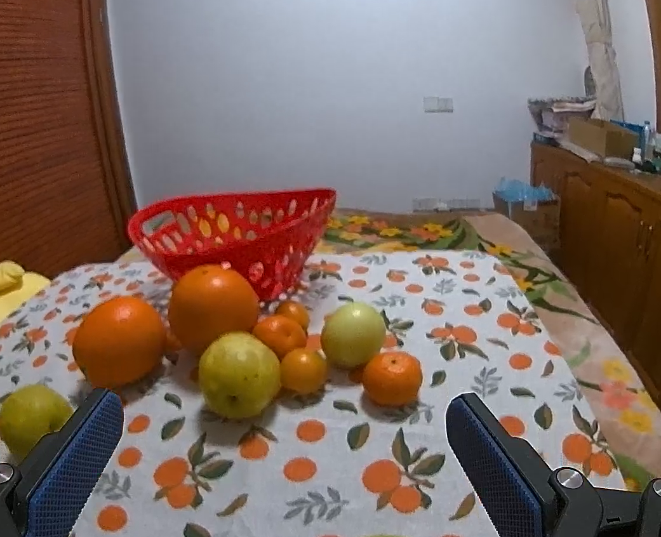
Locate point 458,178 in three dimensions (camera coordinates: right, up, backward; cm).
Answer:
(78.2, 54.2, -225.0)

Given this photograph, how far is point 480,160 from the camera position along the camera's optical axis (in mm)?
2184

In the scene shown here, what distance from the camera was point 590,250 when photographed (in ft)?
4.881

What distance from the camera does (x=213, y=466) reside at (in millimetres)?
229

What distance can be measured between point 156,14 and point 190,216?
87.88 inches

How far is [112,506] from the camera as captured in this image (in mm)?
190

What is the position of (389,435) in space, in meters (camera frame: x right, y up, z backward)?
(0.043, -0.114, -0.250)

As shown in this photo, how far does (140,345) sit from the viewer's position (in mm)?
287

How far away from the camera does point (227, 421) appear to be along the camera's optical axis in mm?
268

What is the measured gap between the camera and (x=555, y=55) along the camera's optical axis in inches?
72.07

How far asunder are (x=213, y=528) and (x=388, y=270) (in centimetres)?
36.6

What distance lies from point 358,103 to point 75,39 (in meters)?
1.533

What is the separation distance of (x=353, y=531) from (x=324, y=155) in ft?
7.330

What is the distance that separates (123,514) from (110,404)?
0.164 meters

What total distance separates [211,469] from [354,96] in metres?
2.192

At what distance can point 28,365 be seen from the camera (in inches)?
12.87

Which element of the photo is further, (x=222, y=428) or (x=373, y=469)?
(x=222, y=428)

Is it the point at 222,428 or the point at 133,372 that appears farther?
the point at 133,372

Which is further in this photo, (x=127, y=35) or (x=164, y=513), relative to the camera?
(x=127, y=35)

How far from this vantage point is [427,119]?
6.941 ft

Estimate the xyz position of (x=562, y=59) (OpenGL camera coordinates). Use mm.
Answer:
(1453, 1265, -1833)

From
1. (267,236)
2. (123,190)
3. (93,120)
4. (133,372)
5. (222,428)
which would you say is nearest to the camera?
(222,428)

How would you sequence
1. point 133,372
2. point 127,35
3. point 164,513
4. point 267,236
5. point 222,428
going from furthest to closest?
point 127,35
point 267,236
point 133,372
point 222,428
point 164,513
